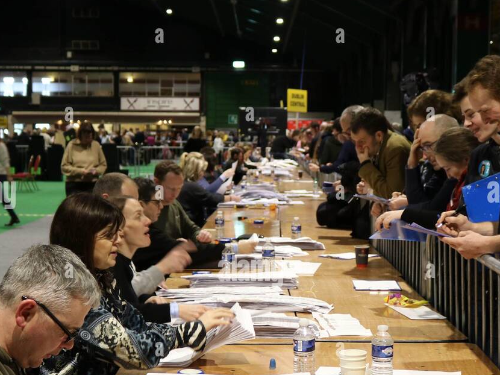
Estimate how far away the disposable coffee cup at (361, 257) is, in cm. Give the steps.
Endpoints: (362, 246), (362, 268)
True size ≈ 14.0 cm
Size in the image = 268 − 246 = 22 px
Focal length ≈ 860 px
Distance = focal length × true size / size in the image = 860 × 14.0 / 22 = 547.3 cm
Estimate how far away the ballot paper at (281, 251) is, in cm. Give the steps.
Endpoints: (254, 254), (308, 253)
True size ≈ 36.6 cm
Size in the image = √((308 − 254)² + (254 − 253)²) = 54 px
Distance = focal length × true size / size in the image = 860 × 36.6 / 54 = 582.9 cm
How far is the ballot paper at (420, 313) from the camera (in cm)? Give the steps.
Endpoints: (386, 305), (445, 317)
True size ≈ 27.9 cm
Size in the image = √((445 − 386)² + (317 − 305)²) = 60 px
Distance = focal length × true size / size in the image = 860 × 27.9 / 60 = 399.9 cm
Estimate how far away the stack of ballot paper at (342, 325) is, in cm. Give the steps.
Endpoints: (313, 313), (372, 334)
True size ≈ 26.9 cm
Size in the image = √((372 − 313)² + (334 − 313)²) = 63 px
Distance = focal length × true size / size in the image = 860 × 26.9 / 63 = 367.2 cm
